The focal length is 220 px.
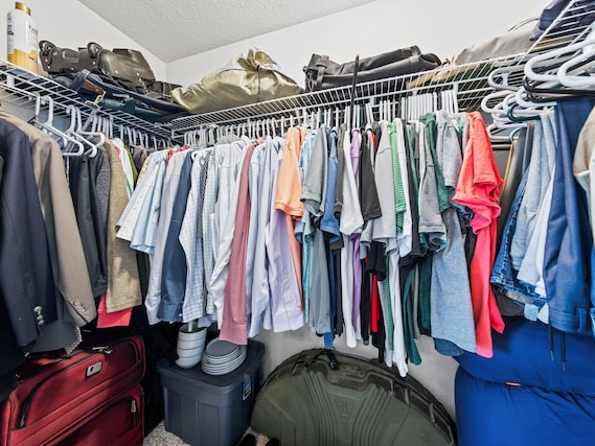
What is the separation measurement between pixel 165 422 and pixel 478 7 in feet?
8.69

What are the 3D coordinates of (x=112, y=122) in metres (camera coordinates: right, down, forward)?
(-0.97, -0.53, 1.27)

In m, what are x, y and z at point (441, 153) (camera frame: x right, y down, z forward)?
(0.46, -0.22, 0.67)

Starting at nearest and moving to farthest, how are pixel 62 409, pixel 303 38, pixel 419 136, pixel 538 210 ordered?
pixel 538 210 < pixel 419 136 < pixel 62 409 < pixel 303 38

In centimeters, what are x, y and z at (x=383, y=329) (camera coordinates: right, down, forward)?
(31, 38, 77)

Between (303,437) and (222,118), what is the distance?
1672 millimetres

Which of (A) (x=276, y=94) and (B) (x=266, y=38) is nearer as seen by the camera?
(A) (x=276, y=94)

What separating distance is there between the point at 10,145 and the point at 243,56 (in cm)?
91

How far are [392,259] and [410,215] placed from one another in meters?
0.16

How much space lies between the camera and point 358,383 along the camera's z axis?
1020 millimetres

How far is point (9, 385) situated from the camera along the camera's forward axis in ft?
2.23

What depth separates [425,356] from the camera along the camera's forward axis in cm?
109

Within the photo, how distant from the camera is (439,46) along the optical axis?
1.10 m

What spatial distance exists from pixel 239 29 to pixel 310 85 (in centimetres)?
89

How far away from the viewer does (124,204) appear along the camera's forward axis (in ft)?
3.23

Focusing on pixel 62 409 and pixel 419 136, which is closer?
pixel 419 136

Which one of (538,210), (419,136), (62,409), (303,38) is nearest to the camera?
(538,210)

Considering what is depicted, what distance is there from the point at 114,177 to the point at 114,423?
3.54ft

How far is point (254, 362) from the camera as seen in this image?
1253 mm

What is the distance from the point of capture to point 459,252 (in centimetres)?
64

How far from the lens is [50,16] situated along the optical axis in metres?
1.23

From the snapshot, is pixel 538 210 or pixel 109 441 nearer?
pixel 538 210

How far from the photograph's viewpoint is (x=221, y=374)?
1.15 m
